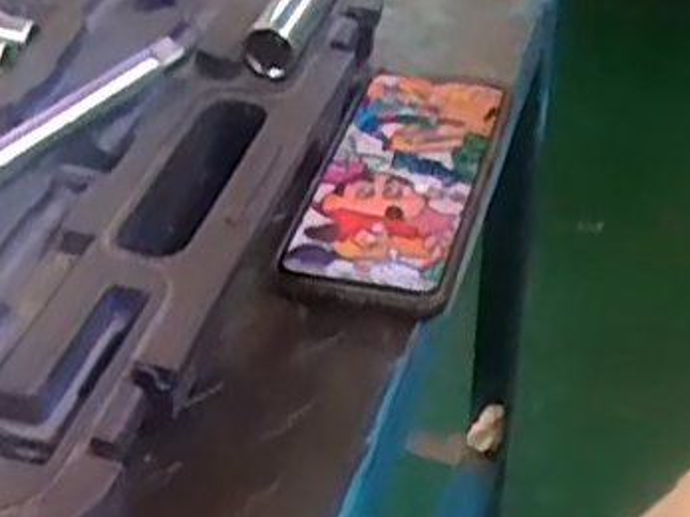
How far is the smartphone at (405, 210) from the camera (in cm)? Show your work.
Edge pixels: (425, 77), (361, 303)
True span across the line of sight ≈ 11.0 cm
Apparent span = √((425 − 361)² + (303 − 77)²) = 235 px
Focal length ≈ 1140 px
Depth = focal length × true span / apparent span = 1140 × 11.0 / 235 = 53.4 cm
